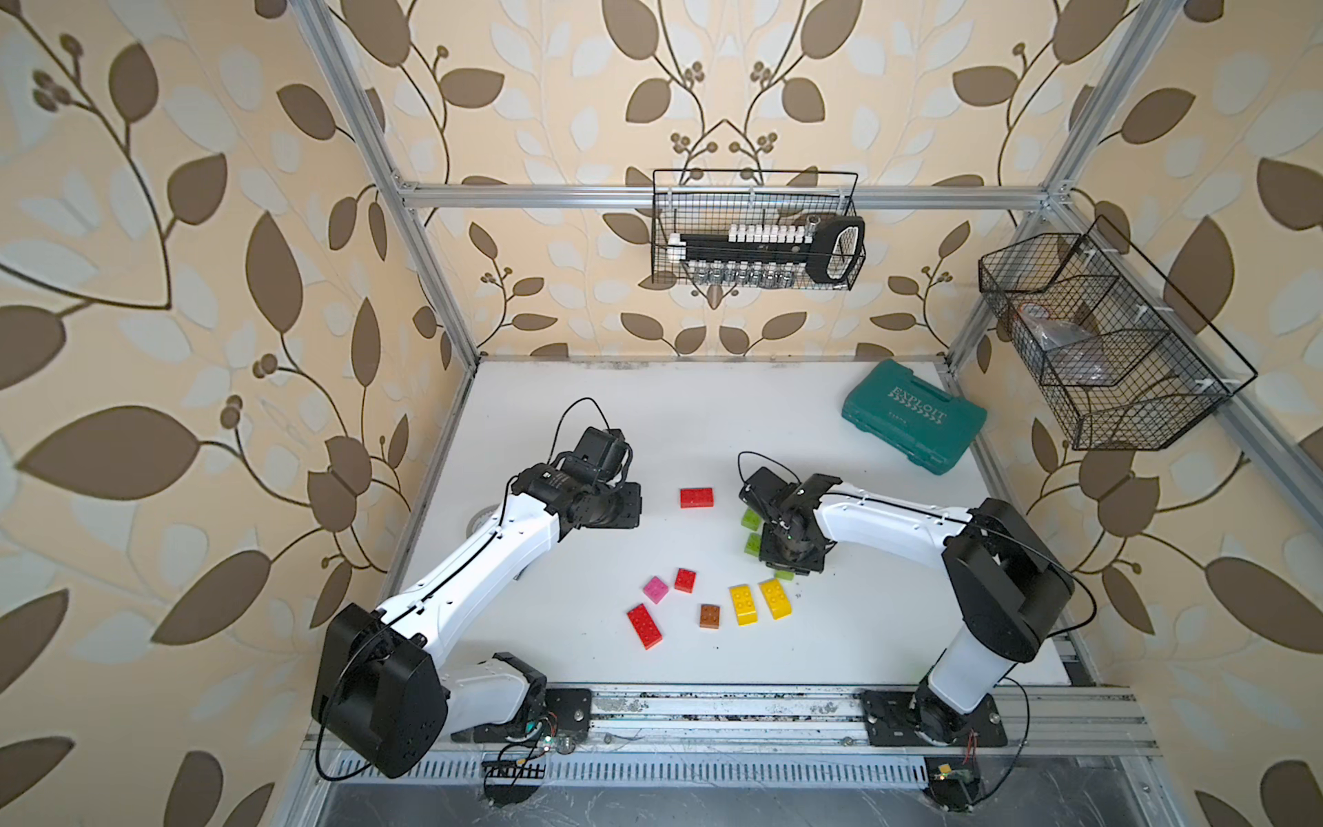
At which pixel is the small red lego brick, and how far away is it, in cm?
(685, 580), 87.4 cm
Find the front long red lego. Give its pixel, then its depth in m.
(639, 617), 0.835 m
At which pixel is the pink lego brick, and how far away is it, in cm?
(656, 588), 86.7 cm
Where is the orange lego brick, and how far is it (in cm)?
(709, 615), 83.7 cm
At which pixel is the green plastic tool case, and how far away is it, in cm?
(918, 420), 105.0 cm
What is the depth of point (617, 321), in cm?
117.9
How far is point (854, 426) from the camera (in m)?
1.094
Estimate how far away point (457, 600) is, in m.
0.449
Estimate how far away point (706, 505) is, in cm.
98.1
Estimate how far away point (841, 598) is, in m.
0.881
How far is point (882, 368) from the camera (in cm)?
114.8
